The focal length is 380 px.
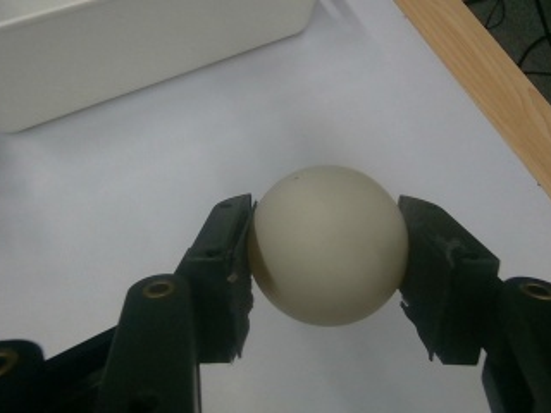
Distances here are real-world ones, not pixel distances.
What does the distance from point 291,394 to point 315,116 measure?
210 mm

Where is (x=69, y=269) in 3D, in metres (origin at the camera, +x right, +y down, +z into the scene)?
(-0.135, 0.041, 0.250)

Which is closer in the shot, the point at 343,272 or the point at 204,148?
the point at 343,272

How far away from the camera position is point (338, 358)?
25.0 cm

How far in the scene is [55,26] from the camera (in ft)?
0.678

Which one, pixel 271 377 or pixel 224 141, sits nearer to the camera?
pixel 271 377

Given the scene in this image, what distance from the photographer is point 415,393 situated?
0.248m

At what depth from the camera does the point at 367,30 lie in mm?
346

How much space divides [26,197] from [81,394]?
0.245 metres

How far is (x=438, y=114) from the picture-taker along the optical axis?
32.5 centimetres

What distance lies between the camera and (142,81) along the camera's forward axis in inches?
11.09

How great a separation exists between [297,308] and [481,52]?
1.317 feet

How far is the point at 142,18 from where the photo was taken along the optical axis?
230 mm

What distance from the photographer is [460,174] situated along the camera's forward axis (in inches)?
12.12

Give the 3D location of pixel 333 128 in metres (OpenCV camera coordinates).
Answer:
(0.048, -0.065, 0.308)

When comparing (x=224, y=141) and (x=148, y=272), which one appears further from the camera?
(x=224, y=141)

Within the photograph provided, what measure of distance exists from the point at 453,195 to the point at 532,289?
256 millimetres

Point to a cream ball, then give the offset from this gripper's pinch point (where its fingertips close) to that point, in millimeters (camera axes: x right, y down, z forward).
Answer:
(328,246), offset (-1, 3, -29)
